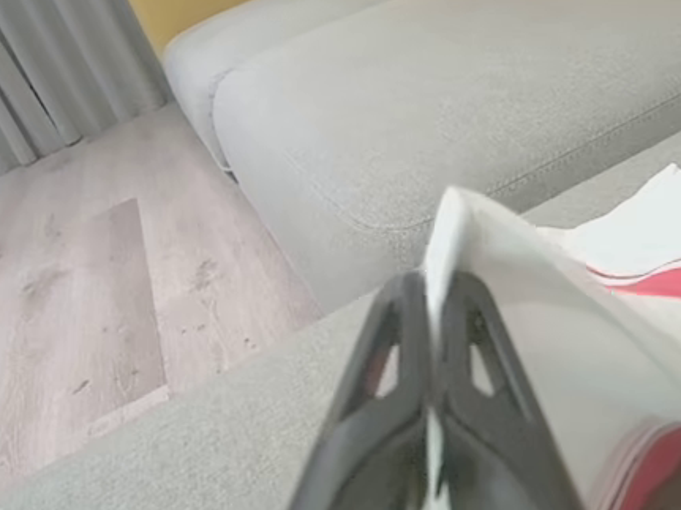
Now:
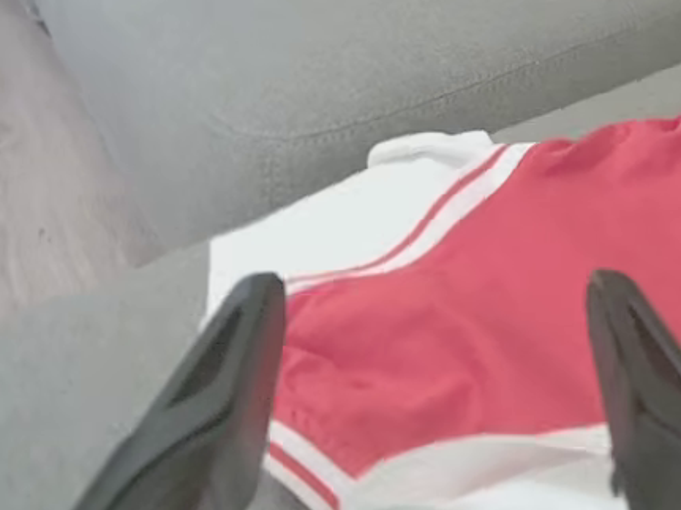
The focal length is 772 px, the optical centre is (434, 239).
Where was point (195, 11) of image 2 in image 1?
[338, 144]
